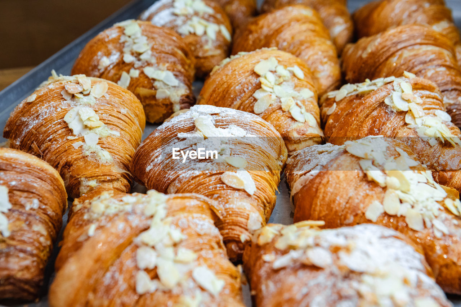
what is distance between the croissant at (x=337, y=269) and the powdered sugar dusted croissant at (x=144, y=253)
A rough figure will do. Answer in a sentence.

Going straight from the croissant at (x=337, y=269) to the powdered sugar dusted croissant at (x=144, y=253) covers 10 cm.

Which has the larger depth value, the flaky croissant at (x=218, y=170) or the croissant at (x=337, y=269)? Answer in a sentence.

Looking at the flaky croissant at (x=218, y=170) and the croissant at (x=337, y=269), the one further back is the flaky croissant.

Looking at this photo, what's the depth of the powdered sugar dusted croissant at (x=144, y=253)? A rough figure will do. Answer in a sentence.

The powdered sugar dusted croissant at (x=144, y=253) appears at a camera distance of 23 cm.

